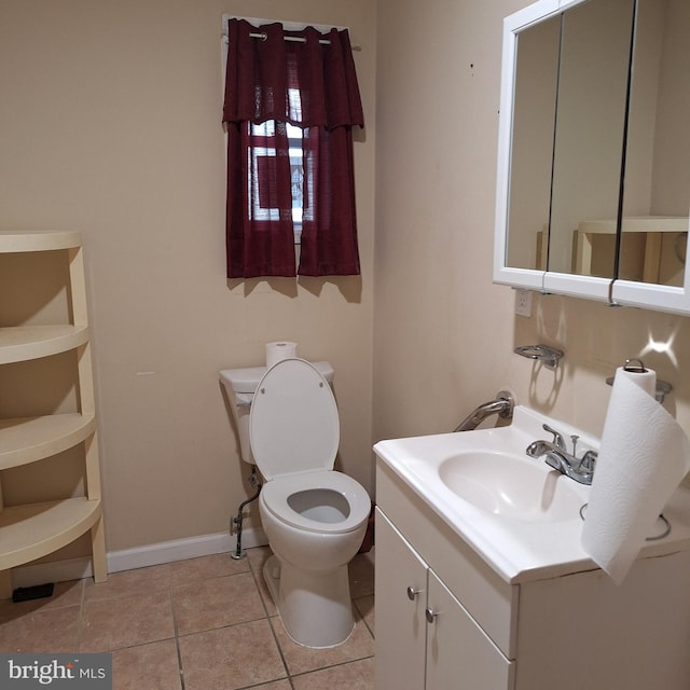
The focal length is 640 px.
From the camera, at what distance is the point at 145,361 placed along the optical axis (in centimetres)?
258

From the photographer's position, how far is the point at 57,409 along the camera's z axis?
8.17 feet

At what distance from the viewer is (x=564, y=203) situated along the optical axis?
58.2 inches

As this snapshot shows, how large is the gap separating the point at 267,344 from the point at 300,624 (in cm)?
106

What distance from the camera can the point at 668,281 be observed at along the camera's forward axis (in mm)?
1157

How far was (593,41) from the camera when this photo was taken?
135cm

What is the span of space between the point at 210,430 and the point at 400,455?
1.37 meters

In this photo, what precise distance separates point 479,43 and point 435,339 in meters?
0.94

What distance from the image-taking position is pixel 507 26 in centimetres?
157

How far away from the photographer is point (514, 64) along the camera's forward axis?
1.55 metres

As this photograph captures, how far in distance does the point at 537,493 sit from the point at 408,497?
305 mm

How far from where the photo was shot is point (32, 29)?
225cm

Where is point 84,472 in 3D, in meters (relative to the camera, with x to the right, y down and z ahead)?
(-1.04, 0.51, 2.57)

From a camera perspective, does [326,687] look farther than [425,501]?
Yes

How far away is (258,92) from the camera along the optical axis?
97.8 inches

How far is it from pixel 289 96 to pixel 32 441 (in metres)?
1.60

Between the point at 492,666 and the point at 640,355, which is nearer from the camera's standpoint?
the point at 492,666

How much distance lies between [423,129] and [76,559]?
215 cm

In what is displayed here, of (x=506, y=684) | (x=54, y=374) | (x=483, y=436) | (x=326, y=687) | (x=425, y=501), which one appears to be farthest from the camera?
(x=54, y=374)

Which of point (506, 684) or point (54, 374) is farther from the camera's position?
point (54, 374)

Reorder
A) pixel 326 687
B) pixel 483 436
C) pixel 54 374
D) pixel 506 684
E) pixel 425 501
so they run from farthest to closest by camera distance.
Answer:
pixel 54 374 → pixel 326 687 → pixel 483 436 → pixel 425 501 → pixel 506 684

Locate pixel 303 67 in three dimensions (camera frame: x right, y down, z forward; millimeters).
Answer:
(-163, -1090, 2520)

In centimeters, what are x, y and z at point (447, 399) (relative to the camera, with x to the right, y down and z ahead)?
(35, 18, 218)
